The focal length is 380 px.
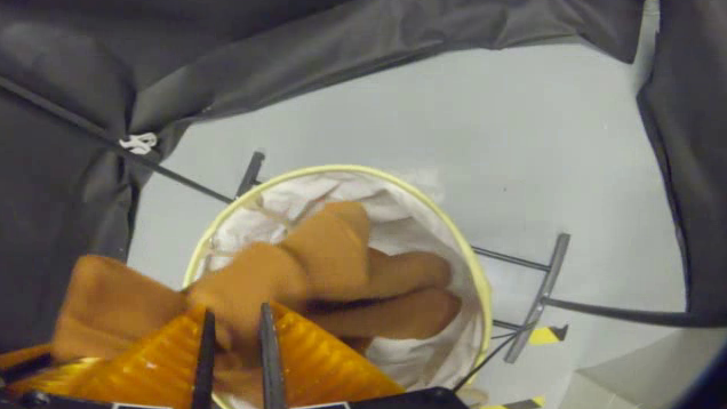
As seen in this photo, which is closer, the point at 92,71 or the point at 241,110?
the point at 92,71

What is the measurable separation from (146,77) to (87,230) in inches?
25.59

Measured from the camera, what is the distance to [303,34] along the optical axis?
0.834 meters

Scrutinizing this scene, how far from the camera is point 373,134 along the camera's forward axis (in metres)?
0.942

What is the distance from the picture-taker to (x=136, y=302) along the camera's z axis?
0.133m

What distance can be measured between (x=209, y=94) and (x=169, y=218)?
50.2cm

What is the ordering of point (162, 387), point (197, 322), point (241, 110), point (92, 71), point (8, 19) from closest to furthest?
point (162, 387) < point (197, 322) < point (8, 19) < point (92, 71) < point (241, 110)

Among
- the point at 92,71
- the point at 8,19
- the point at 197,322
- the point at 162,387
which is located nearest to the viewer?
the point at 162,387

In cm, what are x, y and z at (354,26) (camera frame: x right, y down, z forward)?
(0.9, -50.4, 83.8)

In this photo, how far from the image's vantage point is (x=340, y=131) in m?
0.970

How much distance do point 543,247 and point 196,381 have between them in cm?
85.2

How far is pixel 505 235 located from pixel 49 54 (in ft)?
4.052

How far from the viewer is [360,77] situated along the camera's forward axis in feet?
3.179

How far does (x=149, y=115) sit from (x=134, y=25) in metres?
0.447

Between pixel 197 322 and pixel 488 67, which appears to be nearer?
pixel 197 322

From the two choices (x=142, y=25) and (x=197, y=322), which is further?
(x=142, y=25)

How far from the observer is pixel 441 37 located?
2.778 feet

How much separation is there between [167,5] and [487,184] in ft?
2.827

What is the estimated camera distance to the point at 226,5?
65.2cm

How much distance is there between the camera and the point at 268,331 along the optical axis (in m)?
0.129

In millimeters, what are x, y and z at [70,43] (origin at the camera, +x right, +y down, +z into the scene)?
(-676, -443, 585)

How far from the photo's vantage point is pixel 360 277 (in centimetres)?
19.3

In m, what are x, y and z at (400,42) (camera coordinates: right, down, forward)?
(0.123, -0.454, 0.857)
